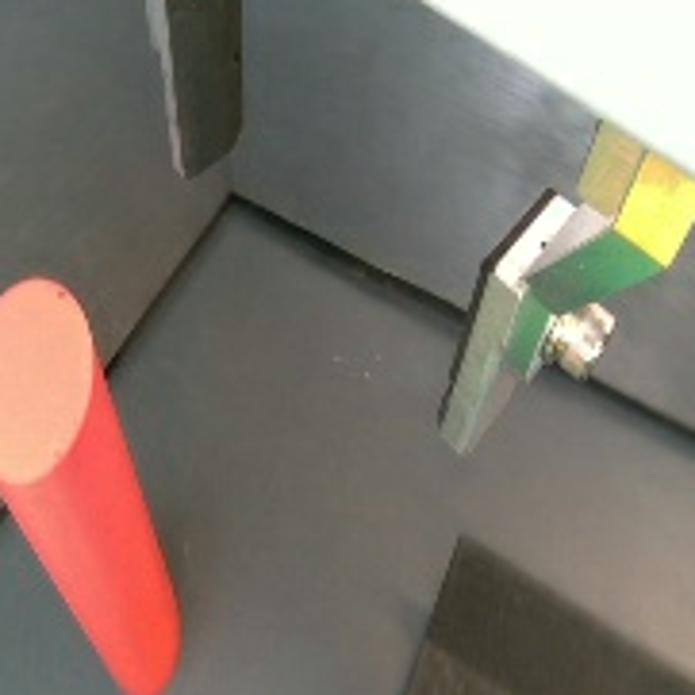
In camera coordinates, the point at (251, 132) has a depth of 0.41 m.
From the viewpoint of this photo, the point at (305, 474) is 0.32 m away.
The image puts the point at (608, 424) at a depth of 0.35 m.
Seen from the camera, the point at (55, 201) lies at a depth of 0.32 m.
